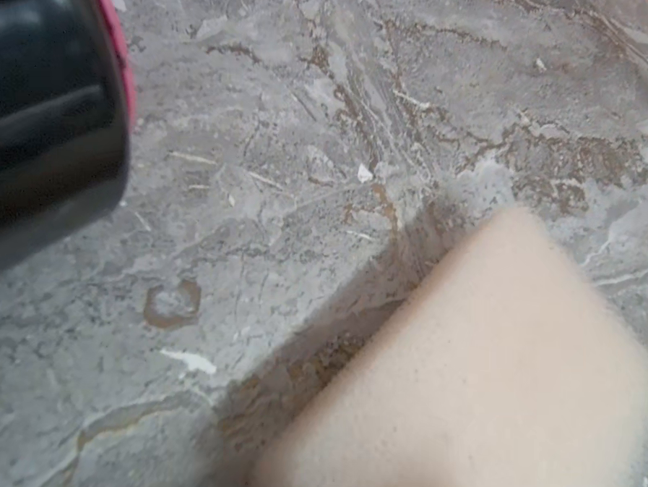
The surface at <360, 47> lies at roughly 18.2 cm from the camera.
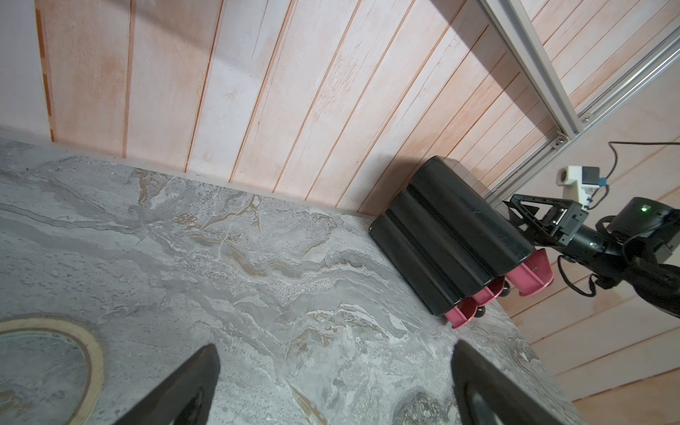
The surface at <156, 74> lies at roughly 27.2 cm from the camera.
